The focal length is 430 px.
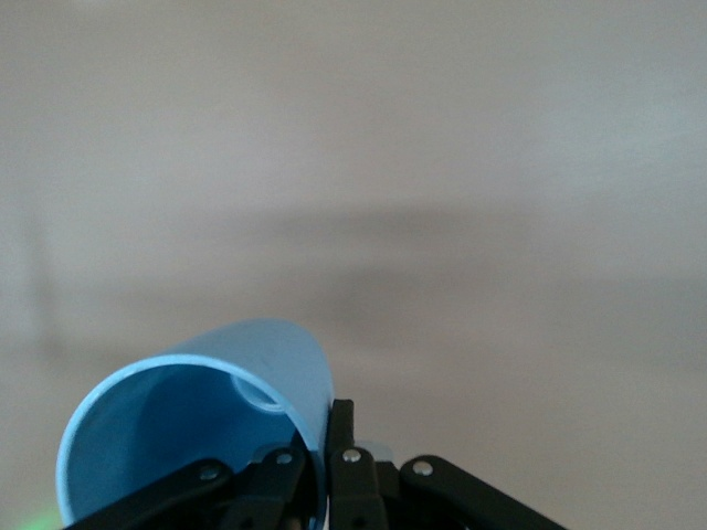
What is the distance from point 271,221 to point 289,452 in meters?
0.365

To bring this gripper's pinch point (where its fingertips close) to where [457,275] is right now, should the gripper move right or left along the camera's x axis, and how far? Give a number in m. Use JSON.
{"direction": "right", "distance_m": 0.106}

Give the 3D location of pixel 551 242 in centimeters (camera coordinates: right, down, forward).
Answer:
(17.0, -2.1, 37.0)

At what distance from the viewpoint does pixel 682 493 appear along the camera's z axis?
1.212ft

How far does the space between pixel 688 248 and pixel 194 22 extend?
51.2 cm

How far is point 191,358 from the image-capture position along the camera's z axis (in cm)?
12.8

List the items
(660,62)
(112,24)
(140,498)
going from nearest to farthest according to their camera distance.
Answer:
(140,498)
(660,62)
(112,24)

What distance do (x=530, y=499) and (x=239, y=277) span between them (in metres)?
0.382

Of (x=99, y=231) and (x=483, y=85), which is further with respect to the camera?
(x=99, y=231)

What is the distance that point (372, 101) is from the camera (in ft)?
1.316

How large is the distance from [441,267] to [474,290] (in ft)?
0.123

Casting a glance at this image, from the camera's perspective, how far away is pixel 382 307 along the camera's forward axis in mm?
436

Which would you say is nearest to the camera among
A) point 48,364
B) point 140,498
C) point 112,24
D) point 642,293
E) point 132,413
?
point 140,498

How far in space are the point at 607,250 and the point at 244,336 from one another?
1.011ft

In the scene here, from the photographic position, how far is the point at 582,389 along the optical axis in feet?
1.255

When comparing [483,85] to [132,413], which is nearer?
[132,413]

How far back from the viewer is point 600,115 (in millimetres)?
340

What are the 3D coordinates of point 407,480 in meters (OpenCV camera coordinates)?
(0.013, 0.054, 0.108)

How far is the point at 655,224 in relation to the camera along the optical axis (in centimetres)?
34.0

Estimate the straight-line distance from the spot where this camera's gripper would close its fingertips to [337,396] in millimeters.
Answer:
321

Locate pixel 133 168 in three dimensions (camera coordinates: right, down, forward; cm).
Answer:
(-26.9, -11.9, 51.1)

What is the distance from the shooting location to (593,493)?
39.6cm

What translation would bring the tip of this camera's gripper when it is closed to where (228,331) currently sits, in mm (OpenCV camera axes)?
(-57, -25, 64)

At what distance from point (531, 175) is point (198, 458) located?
1.075 feet

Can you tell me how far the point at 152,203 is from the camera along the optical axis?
511 millimetres

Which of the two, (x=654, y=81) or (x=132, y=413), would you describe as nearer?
(x=132, y=413)

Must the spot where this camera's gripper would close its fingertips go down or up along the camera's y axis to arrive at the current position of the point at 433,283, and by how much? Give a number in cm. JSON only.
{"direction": "up", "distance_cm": 4.4}
